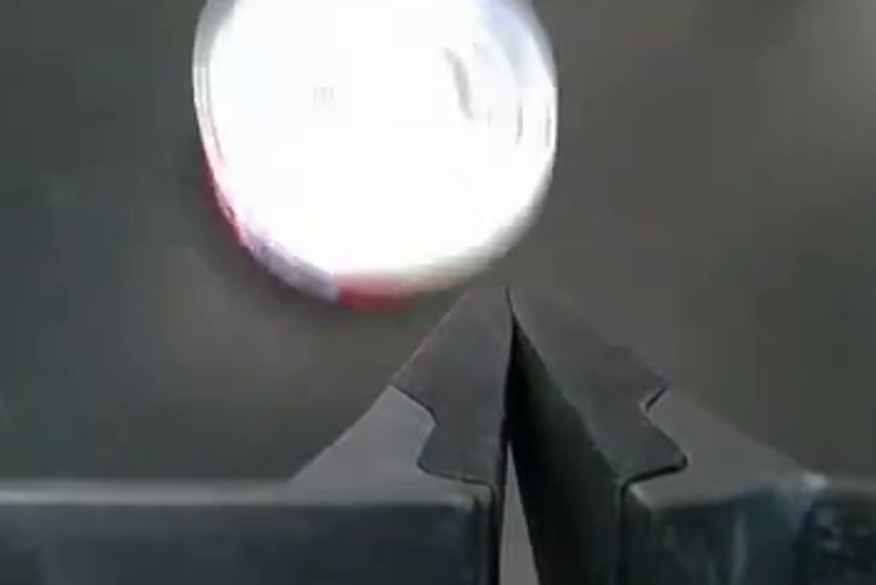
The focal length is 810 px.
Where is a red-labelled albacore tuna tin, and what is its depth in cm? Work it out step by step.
Pixel: (374, 65)
Edges: (197, 109), (556, 109)
Apparent span = 556 - 197 = 359 px
Actual span: about 9.7 cm
Distance from the camera = focal length * actual span / apparent span = 810 * 9.7 / 359 = 21.9 cm
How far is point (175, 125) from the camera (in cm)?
20.2
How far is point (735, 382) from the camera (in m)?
0.225
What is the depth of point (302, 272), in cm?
20.1
